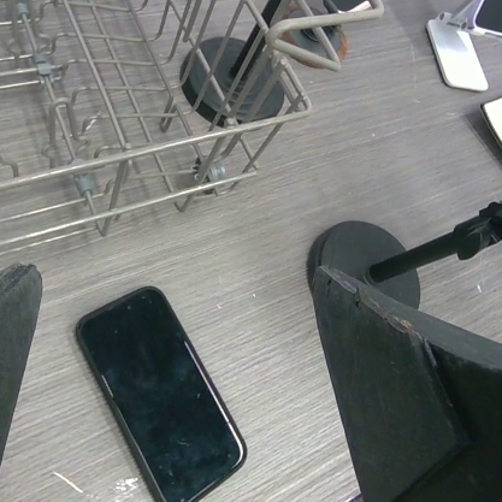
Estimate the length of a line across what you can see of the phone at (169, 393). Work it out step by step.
Actual size ≈ 7.4 cm
Edge pixels: (116, 420), (207, 375)
Apparent size = √((207 − 116)² + (420 − 375)²) = 102 px
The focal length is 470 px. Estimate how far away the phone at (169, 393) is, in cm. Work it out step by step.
Depth = focal length × actual size ÷ apparent size = 470 × 7.4 ÷ 102 = 34.1 cm
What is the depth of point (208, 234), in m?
0.42
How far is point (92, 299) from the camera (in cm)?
36.9
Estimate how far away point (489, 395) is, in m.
0.07
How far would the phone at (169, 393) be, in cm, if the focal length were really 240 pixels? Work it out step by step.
Depth = focal length × actual size ÷ apparent size = 240 × 7.4 ÷ 102 = 17.4 cm
